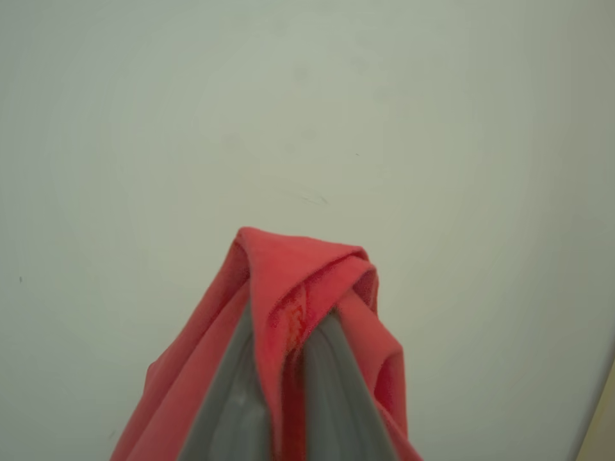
[request] What distance is the spot at pixel x=136, y=134 from the camera at (centimeters)? Answer in JSON.
[reply] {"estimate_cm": 44.9}
[request] How far do you reckon the spot at pixel x=136, y=134 is from the spot at pixel x=20, y=41 (centimeters)? Answer in JSON.
[reply] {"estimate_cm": 18.1}
[request] When you look at this picture and think about how far things are from the camera, which would you say is nearer, the spot at pixel x=20, y=41 or the spot at pixel x=486, y=84? Answer in JSON.
[reply] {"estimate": "spot at pixel x=20, y=41"}
[request] Tell me the distance from the viewpoint to the spot at pixel x=24, y=41. Report lengths in centimeters. Answer in JSON.
[reply] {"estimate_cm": 40.3}
